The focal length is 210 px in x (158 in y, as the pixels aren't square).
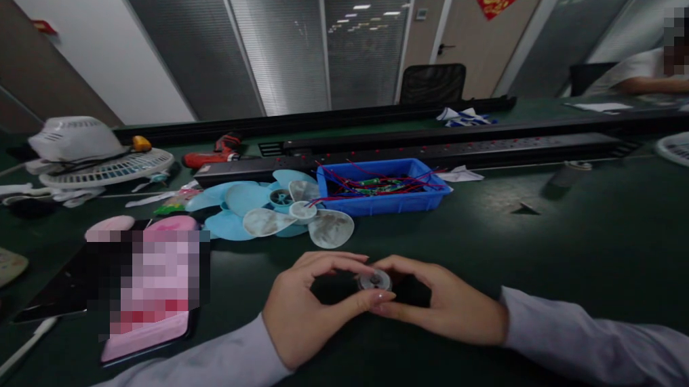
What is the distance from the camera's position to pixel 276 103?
2.542m

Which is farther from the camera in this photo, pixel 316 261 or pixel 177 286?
pixel 177 286

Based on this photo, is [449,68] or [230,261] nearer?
[230,261]

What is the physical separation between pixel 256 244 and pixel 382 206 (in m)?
0.206

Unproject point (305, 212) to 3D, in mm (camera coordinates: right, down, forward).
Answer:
(-59, 36, 321)

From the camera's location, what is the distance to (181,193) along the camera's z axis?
1.366 ft

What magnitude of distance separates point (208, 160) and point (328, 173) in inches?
11.62

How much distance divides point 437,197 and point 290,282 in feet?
0.879

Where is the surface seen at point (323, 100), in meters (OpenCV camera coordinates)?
(-0.273, -1.569, 2.531)

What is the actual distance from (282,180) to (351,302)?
0.880 ft

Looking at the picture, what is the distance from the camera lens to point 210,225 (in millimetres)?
311

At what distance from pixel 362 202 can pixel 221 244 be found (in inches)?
8.86

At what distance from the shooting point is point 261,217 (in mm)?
314

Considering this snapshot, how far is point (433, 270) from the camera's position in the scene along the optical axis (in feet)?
0.735

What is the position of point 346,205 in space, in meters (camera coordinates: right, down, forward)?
(0.003, 0.022, 0.331)

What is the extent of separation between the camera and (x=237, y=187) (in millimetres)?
352

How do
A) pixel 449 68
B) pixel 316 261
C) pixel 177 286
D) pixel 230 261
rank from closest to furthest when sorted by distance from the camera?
pixel 316 261 < pixel 177 286 < pixel 230 261 < pixel 449 68

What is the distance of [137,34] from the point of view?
1.727 m

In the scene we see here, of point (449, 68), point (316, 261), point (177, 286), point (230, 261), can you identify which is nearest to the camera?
point (316, 261)

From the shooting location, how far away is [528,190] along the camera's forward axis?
42.2cm

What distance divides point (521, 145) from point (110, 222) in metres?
0.802

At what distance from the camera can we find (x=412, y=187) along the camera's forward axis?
0.375m
